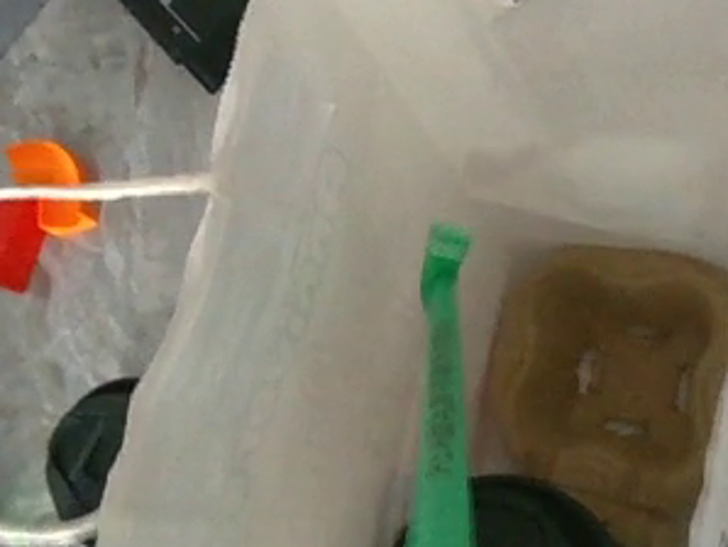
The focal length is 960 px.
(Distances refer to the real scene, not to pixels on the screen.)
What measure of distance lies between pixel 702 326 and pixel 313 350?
205 mm

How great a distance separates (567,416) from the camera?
44.1cm

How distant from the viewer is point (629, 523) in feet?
1.36

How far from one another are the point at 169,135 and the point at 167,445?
0.42m

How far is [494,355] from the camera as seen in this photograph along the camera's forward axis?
44.4 cm

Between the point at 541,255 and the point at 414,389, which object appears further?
the point at 541,255

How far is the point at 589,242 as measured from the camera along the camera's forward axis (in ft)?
1.37

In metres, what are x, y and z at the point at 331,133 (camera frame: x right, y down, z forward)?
(-0.009, -0.037, 0.253)

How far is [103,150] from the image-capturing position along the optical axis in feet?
2.04

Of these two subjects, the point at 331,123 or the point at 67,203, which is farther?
the point at 67,203

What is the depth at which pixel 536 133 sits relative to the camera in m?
0.28

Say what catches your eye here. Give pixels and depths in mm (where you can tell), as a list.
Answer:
- pulp tray (614, 374): 440 mm
- green stick (443, 401)
- open paper bag (333, 155): 258 mm
- coffee (538, 526): 325 mm

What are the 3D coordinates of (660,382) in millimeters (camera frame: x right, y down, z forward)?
(134, 49, 428)

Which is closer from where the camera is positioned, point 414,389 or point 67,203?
point 414,389

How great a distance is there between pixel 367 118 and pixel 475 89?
1.26 inches

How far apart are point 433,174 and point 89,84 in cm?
38.9

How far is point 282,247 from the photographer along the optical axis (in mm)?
240

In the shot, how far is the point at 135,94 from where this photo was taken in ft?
2.04
